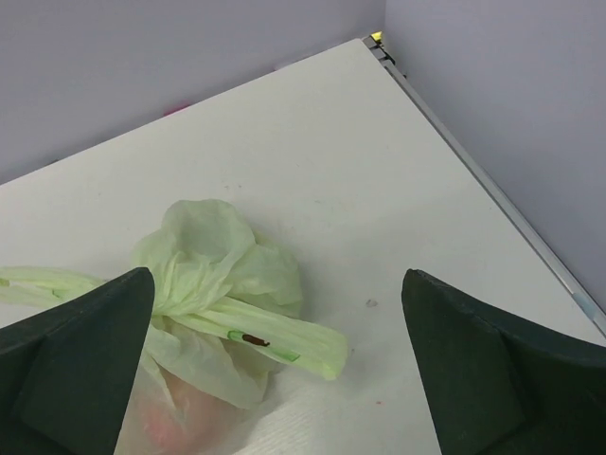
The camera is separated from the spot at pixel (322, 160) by 534 mm.
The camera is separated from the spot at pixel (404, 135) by 537 mm.
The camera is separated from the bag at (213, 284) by 316 mm.
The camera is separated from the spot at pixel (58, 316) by 95 mm.
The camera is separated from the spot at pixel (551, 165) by 429 mm.
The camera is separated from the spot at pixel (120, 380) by 116 mm.
